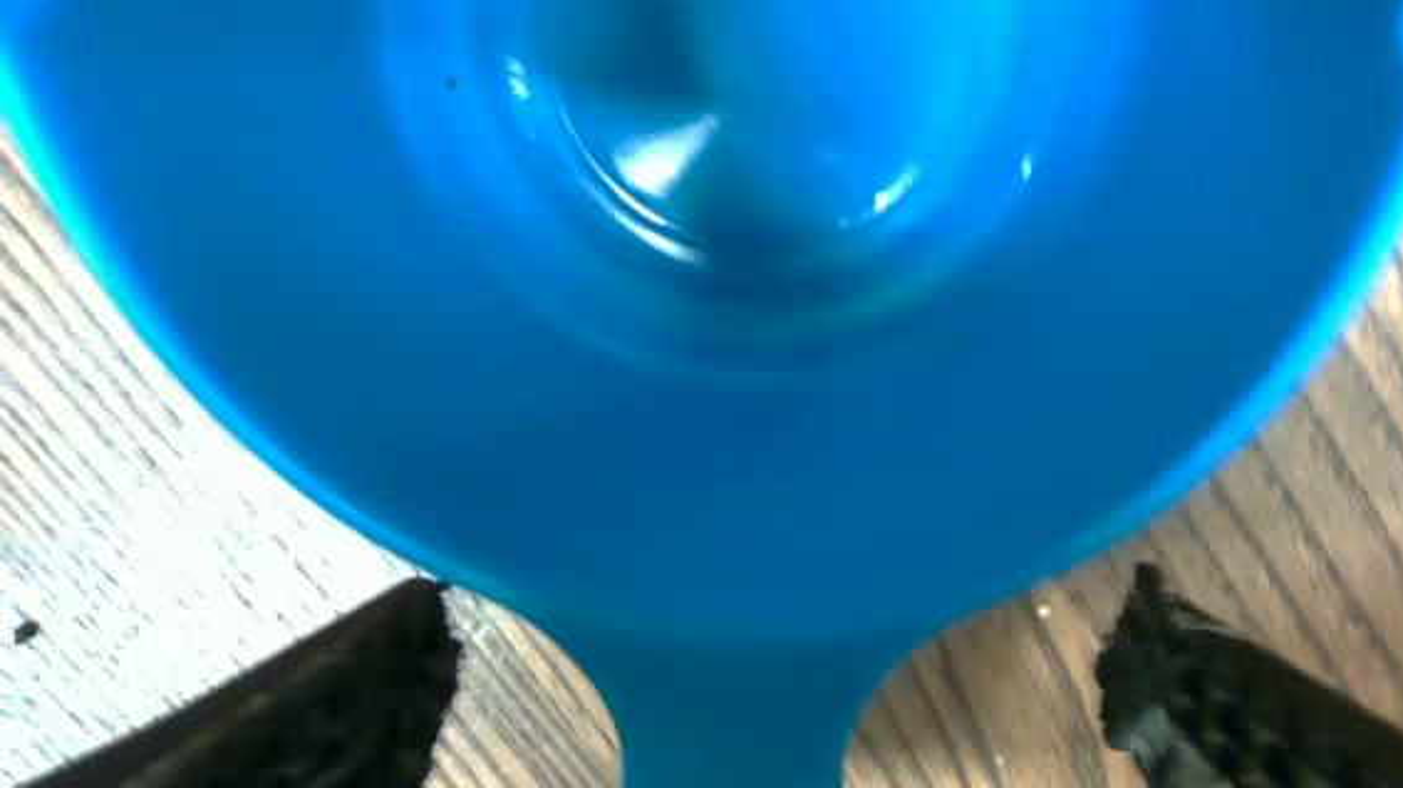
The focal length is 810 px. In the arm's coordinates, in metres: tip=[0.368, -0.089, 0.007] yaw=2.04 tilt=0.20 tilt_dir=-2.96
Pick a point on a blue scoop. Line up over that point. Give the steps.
Blue scoop: pixel (739, 246)
Spot straight below the gripper: (782, 562)
Offset right in the picture ≈ -0.006 m
Offset up in the picture ≈ 0.043 m
Picture right, in the arm's axes = (cos(yaw), sin(yaw)) = (cos(2.04), sin(2.04)) = (-0.452, 0.892)
Picture up, in the arm's axes = (-sin(yaw), cos(yaw)) = (-0.892, -0.452)
Move = offset right × picture right + offset up × picture up = -0.006 × (-0.452, 0.892) + 0.043 × (-0.892, -0.452) = (-0.036, -0.025) m
Target = tip + move = (0.368, -0.089) + (-0.036, -0.025) = (0.332, -0.114) m
Length of the move = √((-0.036)² + (-0.025)²) = 0.044 m
Lined up to begin with (within 0.02 m)? 0.044 ≥ 0.02, so no
